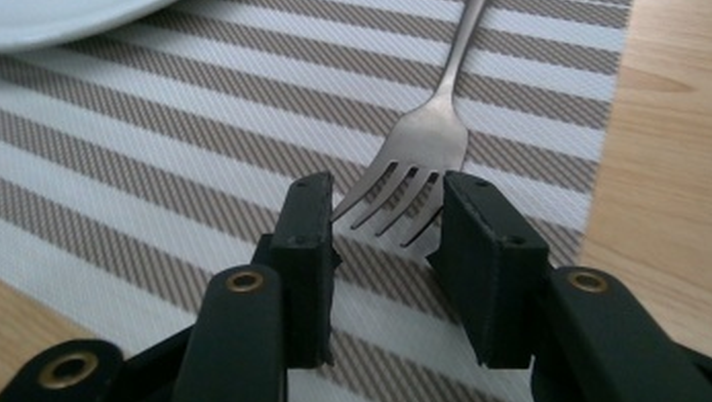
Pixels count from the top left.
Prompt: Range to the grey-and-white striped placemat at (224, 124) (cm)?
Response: 14.5

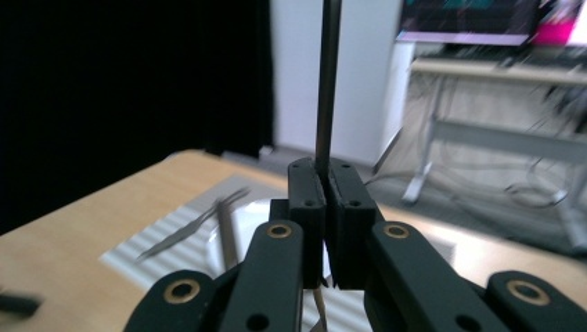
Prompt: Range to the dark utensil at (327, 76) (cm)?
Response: 9.1

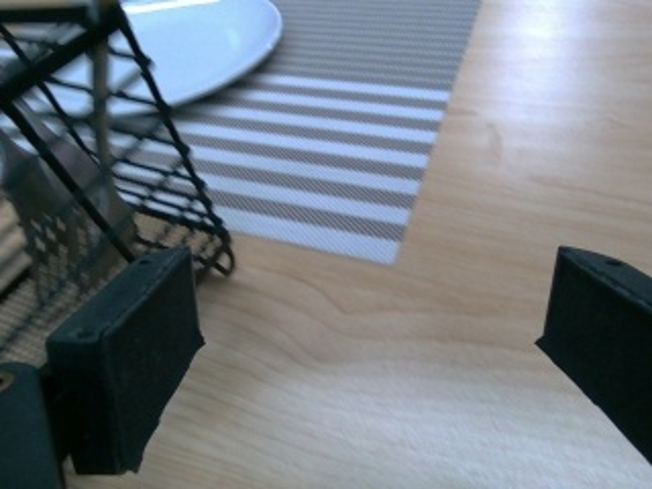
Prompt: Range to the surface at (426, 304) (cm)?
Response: 19.8

